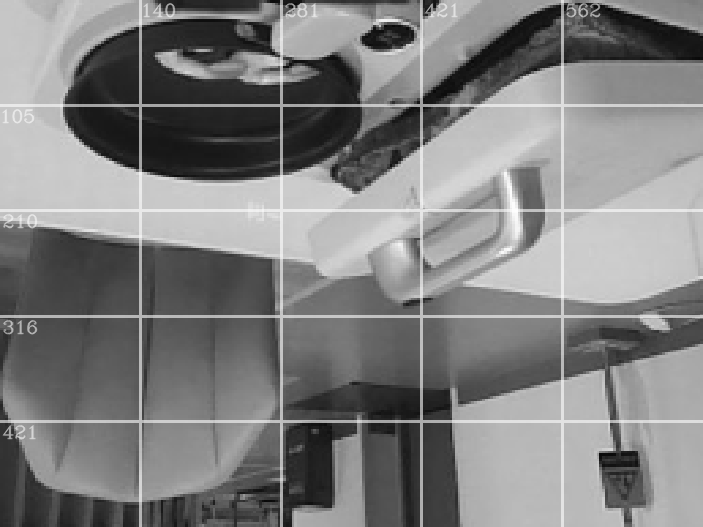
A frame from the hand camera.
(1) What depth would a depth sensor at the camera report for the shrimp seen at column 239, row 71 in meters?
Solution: 0.51
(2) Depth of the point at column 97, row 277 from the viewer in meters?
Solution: 1.80
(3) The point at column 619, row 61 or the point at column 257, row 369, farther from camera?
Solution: point at column 257, row 369
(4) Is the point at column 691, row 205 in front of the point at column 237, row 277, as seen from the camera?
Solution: yes
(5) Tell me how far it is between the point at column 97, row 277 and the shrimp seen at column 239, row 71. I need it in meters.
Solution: 1.37
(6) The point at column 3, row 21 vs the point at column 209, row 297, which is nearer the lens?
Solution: point at column 3, row 21
